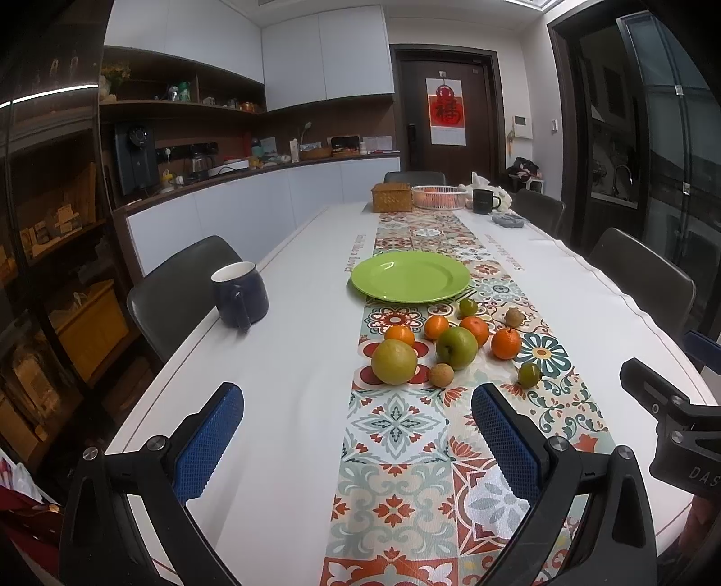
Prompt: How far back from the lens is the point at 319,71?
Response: 154.6cm

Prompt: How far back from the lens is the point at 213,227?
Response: 117.5cm

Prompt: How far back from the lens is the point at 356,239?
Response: 78.7cm

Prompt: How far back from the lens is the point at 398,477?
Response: 20.4cm

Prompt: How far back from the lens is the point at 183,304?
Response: 47.1cm

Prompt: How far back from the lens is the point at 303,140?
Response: 210.2cm

